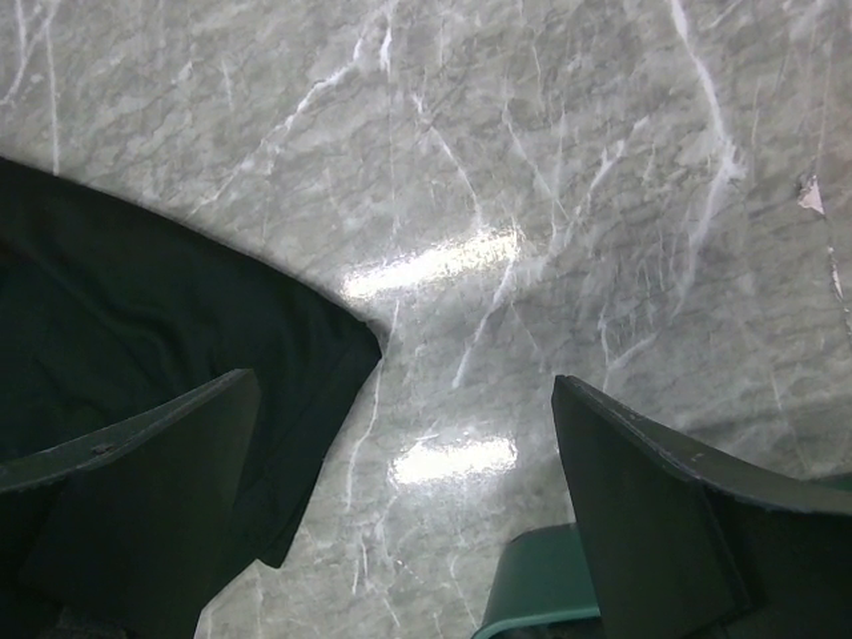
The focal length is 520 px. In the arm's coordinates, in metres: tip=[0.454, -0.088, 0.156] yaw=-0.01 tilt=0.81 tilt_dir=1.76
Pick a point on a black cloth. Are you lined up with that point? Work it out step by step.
Black cloth: pixel (128, 309)
Spot straight below the gripper: (467, 333)
Gap right in the image ≈ -0.193 m
Gap up in the image ≈ 0.010 m
Image right, in the arm's axes = (cos(yaw), sin(yaw)) = (cos(-0.01), sin(-0.01)) = (1.000, -0.010)
Image up, in the arm's axes = (-sin(yaw), cos(yaw)) = (0.010, 1.000)
Move = gap right × image right + gap up × image up = -0.193 × (1.000, -0.010) + 0.010 × (0.010, 1.000) = (-0.193, 0.012) m
Goal = tip + move = (0.454, -0.088) + (-0.193, 0.012) = (0.261, -0.076) m
Length of the move = √((-0.193)² + 0.012²) = 0.193 m
Lined up (within 0.02 m)? 0.193 ≥ 0.02, so no
